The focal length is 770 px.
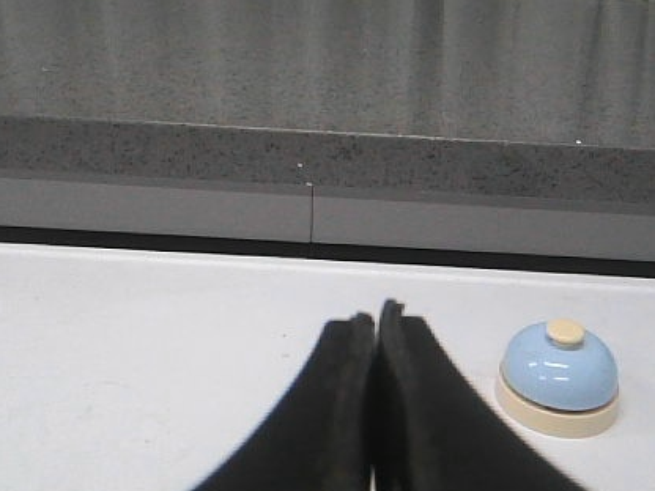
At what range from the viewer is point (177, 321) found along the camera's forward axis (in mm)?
482

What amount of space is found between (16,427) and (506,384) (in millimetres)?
246

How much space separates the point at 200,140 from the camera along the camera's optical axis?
0.52m

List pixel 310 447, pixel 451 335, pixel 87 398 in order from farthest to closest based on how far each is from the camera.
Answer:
pixel 451 335, pixel 87 398, pixel 310 447

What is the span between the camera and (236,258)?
0.55 m

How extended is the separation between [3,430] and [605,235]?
0.39m

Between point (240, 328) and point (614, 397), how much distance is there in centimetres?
21.7

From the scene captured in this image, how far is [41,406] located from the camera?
41.2cm

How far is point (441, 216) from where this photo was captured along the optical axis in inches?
21.07

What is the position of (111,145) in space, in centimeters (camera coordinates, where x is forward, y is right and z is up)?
(52.7, -14.5, 6.8)

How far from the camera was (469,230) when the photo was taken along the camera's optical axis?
539 millimetres

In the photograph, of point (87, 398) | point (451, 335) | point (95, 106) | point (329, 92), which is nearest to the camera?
point (87, 398)

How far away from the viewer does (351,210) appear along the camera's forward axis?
0.54 m

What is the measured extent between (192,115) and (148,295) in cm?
12.4

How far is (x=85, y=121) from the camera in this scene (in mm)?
520

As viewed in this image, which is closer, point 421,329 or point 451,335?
point 421,329

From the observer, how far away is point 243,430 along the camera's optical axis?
1.296ft

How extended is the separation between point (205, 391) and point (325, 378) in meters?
0.33

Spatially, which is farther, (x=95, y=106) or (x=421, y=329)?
(x=95, y=106)

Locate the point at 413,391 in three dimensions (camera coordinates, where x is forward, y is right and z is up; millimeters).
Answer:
(95, 10, -18)

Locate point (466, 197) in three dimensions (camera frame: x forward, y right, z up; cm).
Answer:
(52.5, 9.6, 3.3)

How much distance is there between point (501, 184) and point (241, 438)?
23.9cm

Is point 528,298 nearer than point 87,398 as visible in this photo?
No
